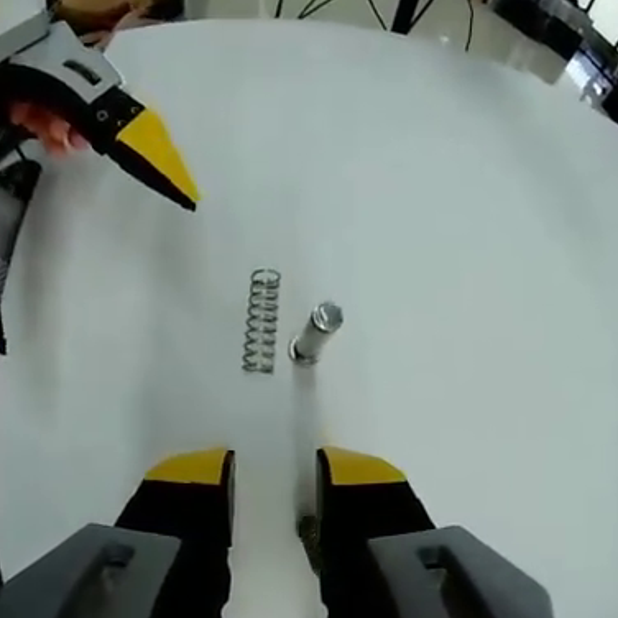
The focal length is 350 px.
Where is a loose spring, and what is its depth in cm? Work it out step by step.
Position in the image: (262, 321)
Opposite edges: (257, 371), (266, 268)
Size in the image = √((266 - 257)² + (371 - 268)²) = 103 px
Real size ≈ 5.7 cm
Distance = focal length × real size / size in the image = 350 × 5.7 / 103 = 19.4 cm
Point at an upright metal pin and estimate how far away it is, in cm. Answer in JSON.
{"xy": [314, 332], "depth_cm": 12.7}
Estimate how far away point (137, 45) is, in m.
0.29
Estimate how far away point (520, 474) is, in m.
0.15
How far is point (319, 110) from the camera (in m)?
0.25
